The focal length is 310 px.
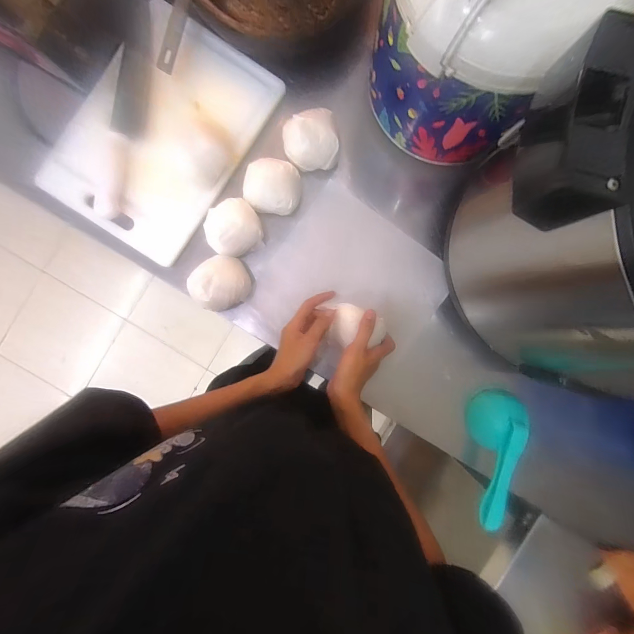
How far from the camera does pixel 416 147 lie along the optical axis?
0.46 m

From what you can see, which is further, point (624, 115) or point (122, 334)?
point (122, 334)

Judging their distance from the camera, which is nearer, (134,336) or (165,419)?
(165,419)

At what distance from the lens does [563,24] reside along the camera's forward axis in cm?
29.3

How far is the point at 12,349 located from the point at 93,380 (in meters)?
0.39

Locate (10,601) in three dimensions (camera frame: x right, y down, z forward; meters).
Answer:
(-0.127, 0.118, 0.130)

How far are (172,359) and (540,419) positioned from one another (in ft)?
3.94

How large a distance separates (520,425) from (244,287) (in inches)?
18.10

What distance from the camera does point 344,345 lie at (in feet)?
1.43

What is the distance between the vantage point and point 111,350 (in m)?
1.26

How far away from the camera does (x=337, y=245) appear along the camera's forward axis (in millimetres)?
507

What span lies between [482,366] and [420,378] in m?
0.10

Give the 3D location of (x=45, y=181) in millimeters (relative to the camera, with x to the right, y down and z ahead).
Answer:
(-409, -204, 474)

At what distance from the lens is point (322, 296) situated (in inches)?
17.95

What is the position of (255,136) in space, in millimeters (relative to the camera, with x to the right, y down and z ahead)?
(-96, -285, 495)

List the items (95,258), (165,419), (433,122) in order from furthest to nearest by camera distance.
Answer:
(95,258), (433,122), (165,419)

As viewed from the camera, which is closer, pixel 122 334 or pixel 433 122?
pixel 433 122

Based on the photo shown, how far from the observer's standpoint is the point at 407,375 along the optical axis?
53.3cm

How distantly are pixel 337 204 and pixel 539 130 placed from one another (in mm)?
303

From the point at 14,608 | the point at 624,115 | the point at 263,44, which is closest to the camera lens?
the point at 14,608

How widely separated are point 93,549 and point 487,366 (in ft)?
1.70

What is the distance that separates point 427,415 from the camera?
52.1 cm

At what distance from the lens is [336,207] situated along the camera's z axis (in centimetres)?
50.4
